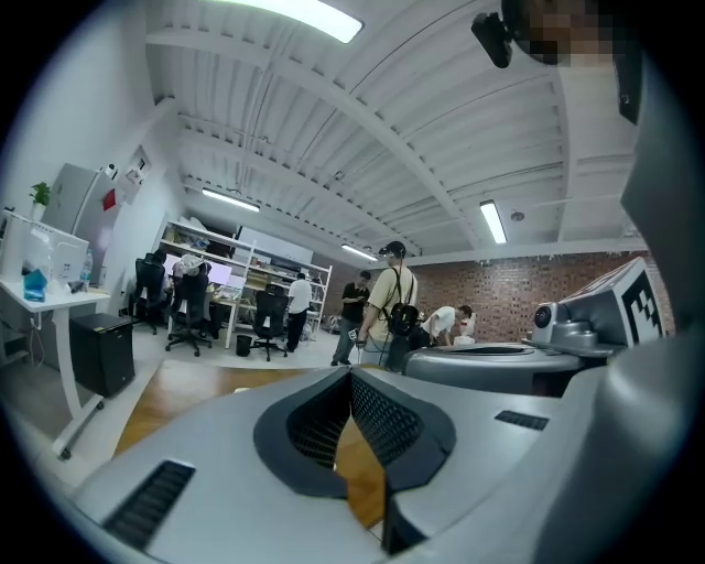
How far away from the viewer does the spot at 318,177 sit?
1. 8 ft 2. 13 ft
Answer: 1
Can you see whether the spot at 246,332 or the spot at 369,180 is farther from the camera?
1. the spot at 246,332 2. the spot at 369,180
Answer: 1
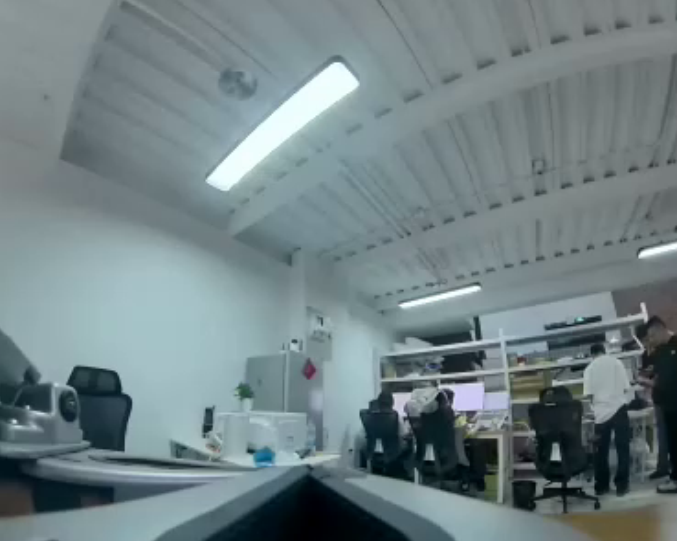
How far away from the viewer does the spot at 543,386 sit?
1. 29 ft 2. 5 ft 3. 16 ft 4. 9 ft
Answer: 4
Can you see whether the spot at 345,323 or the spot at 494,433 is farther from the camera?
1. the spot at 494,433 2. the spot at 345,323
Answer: 2
